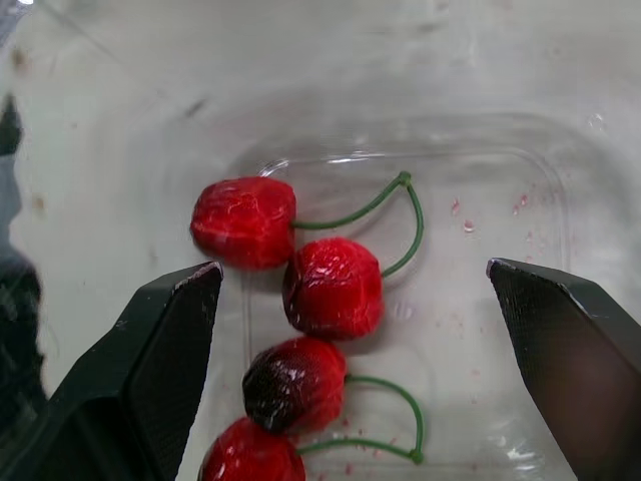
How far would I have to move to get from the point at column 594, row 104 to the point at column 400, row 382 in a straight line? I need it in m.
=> It comes to 0.101 m.
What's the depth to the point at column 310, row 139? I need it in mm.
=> 121 mm from the camera.
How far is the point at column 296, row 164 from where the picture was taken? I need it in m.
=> Depth: 0.121 m.
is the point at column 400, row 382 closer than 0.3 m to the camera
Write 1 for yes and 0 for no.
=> 1
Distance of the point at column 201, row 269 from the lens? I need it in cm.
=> 8.8 cm, roughly.
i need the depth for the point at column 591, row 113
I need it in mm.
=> Estimated at 114 mm.
